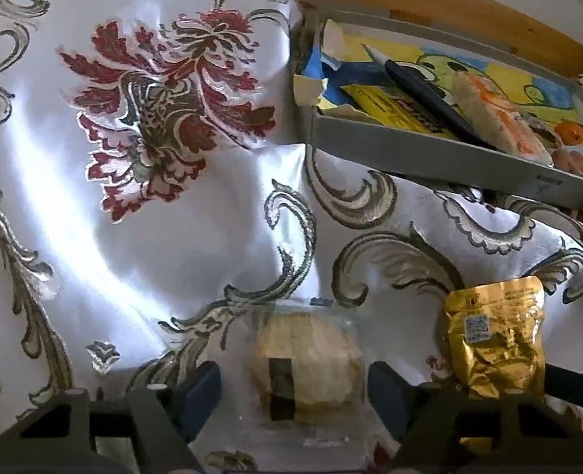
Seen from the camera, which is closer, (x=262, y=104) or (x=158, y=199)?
(x=158, y=199)

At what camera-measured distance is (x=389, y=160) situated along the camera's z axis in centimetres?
22.1

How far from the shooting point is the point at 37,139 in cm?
14.7

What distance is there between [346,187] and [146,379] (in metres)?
0.121

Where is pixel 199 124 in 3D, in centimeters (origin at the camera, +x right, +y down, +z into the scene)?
(-4.7, -5.9, 18.6)

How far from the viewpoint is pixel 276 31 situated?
26.7 centimetres

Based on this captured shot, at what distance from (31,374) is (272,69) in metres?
0.232

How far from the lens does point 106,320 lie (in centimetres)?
13.4

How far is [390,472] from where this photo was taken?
0.056 metres

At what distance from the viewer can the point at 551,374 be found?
6.20 inches

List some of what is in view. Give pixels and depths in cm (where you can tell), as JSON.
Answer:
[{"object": "wooden rail", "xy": [419, 0], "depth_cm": 38.0}, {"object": "grey tray", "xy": [470, 163], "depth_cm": 21.6}, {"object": "clear wrapper", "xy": [307, 372]}, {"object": "floral satin cloth", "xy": [129, 209], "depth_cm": 17.3}, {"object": "gold foil snack pouch", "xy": [493, 332], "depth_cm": 15.9}]

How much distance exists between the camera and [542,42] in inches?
15.57

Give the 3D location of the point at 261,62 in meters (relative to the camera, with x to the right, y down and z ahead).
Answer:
(-0.021, -0.123, 0.244)

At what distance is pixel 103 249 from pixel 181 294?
0.042 m

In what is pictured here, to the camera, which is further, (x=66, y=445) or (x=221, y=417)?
(x=221, y=417)

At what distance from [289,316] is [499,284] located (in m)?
0.102

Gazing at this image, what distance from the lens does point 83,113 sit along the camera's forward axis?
17.0cm
